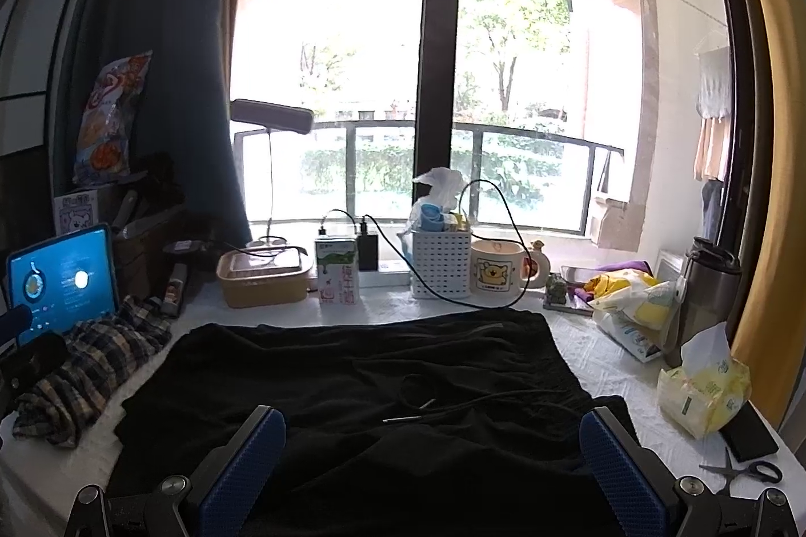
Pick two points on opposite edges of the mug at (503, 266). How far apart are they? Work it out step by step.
Real size: about 8.9 cm
Edge pixels: (470, 266), (522, 266)
Size in pixels = 522 - 470 = 52 px
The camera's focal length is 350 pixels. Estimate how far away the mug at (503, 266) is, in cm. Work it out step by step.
Depth = focal length * real size / size in pixels = 350 * 8.9 / 52 = 59.9 cm
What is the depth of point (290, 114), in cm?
46.6
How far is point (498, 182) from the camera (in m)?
2.093
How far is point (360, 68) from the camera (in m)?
1.704
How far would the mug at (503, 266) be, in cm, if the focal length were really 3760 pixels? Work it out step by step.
Depth = focal length * real size / size in pixels = 3760 * 8.9 / 52 = 643.5 cm
